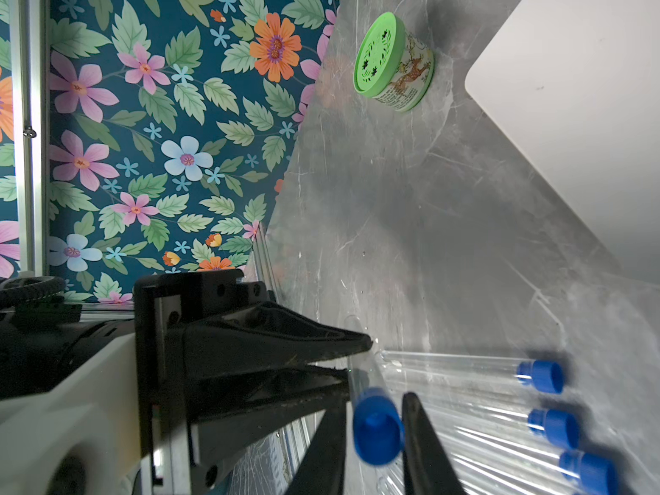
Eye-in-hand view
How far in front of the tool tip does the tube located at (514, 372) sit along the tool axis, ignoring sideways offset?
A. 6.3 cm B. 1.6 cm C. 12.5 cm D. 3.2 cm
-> A
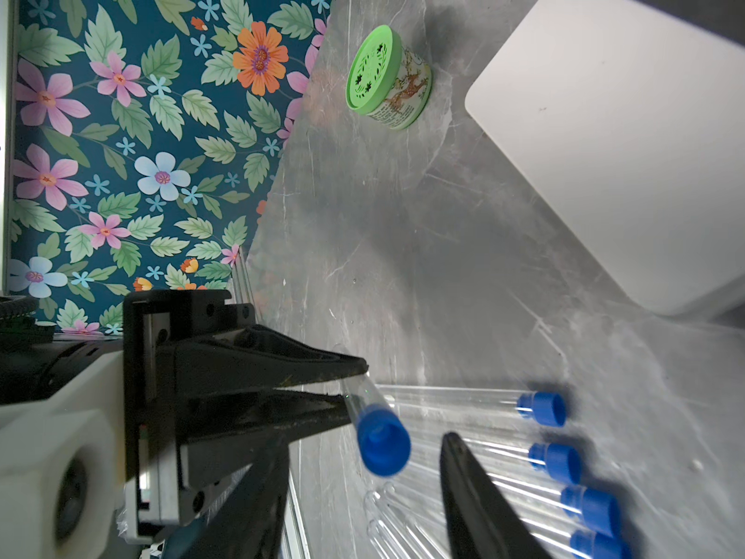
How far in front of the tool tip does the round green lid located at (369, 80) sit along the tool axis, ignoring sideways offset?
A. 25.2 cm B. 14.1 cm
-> A
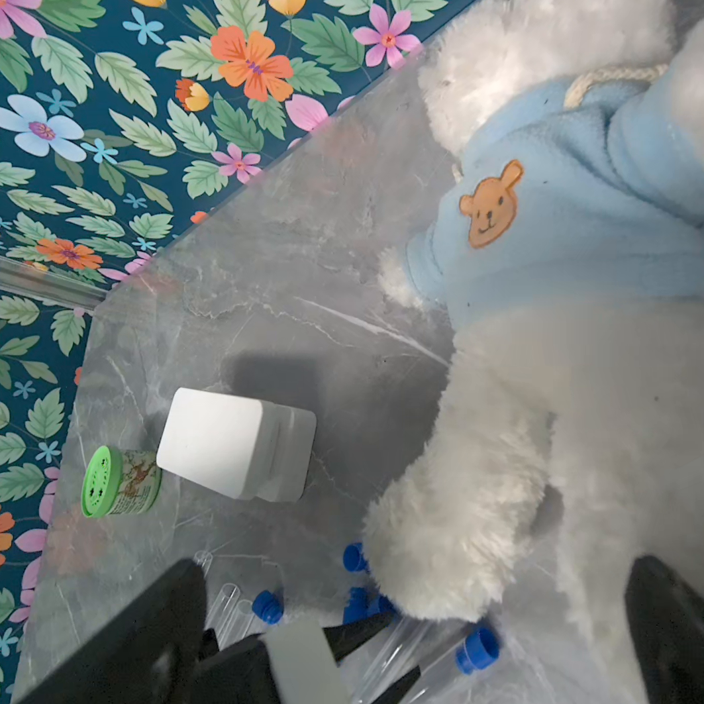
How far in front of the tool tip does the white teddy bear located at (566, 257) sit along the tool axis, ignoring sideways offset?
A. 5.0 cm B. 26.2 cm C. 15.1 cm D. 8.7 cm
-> D
